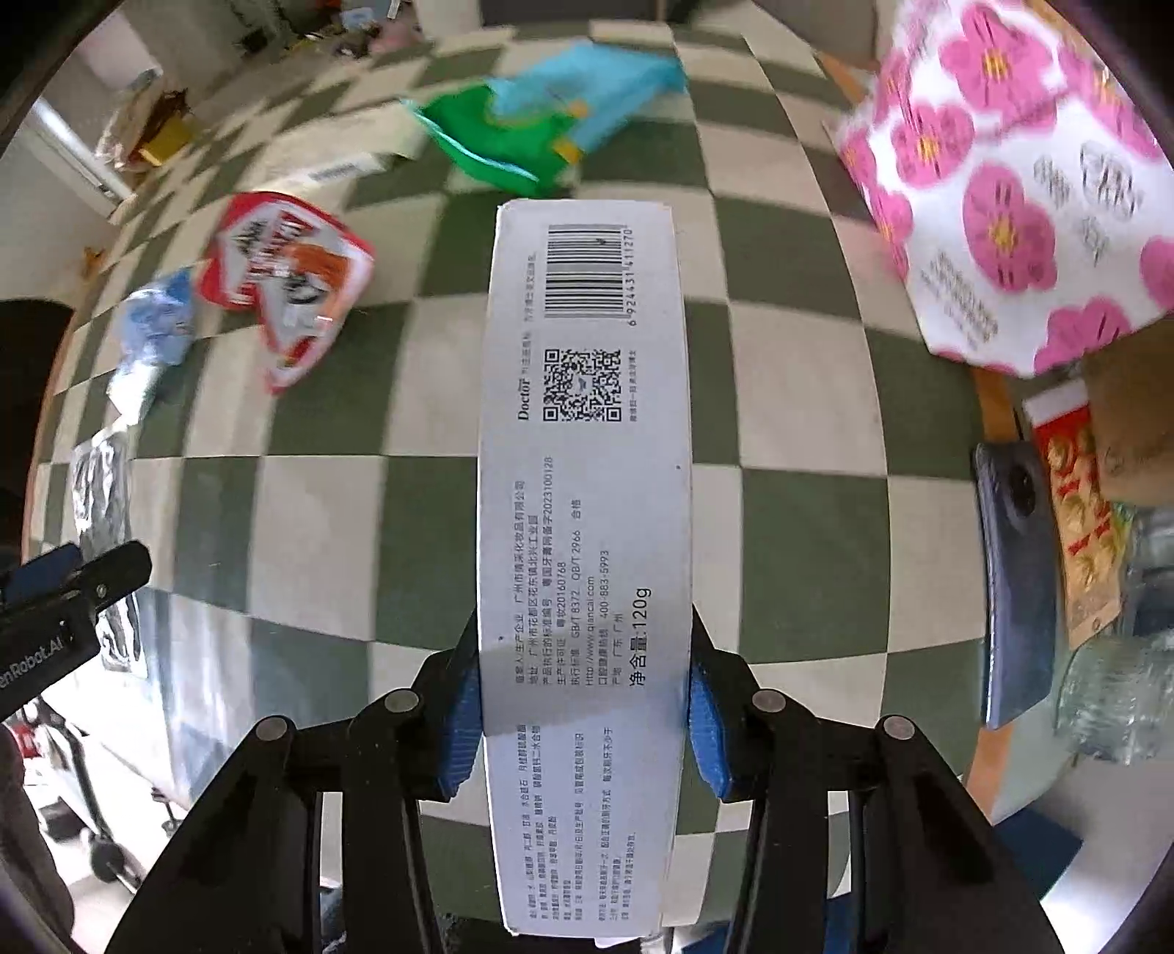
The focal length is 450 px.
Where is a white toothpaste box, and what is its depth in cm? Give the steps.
Pixel: (583, 477)
Opposite edges: (477, 570), (691, 570)
Span in pixels = 691 - 477 = 214 px
Real span: about 4.6 cm
Depth = focal length * real span / span in pixels = 450 * 4.6 / 214 = 9.7 cm
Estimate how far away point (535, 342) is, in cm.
9.7
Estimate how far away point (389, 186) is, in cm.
21.0
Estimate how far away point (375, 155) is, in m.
0.213
